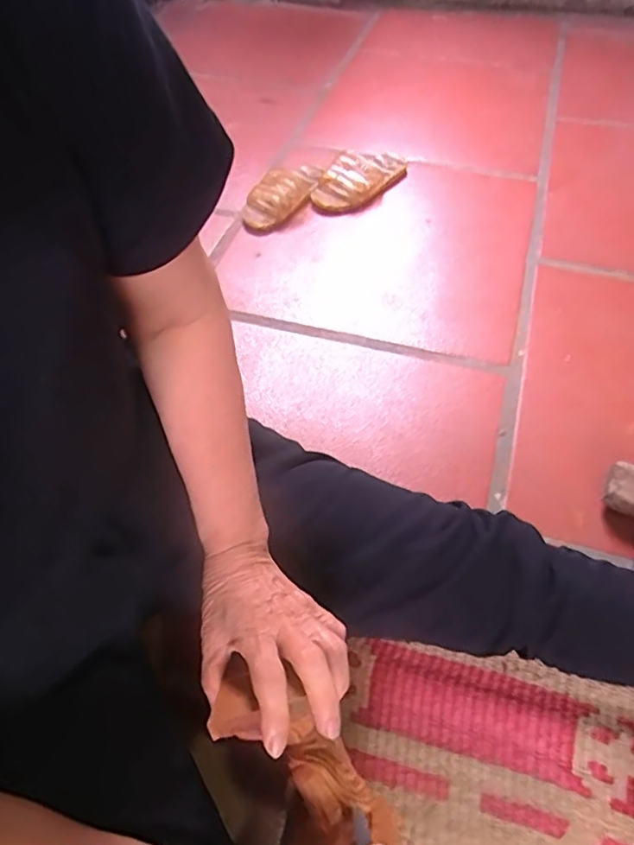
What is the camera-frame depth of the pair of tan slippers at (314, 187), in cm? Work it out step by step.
Edge pixels: (242, 208), (408, 167)
True span across the view ~ 31.2 cm
Apparent span = sqrt((408 - 242)**2 + (208 - 167)**2) = 171 px
Focal length ~ 570 px
Distance from the camera = focal length * true span / apparent span = 570 * 31.2 / 171 = 104.0 cm
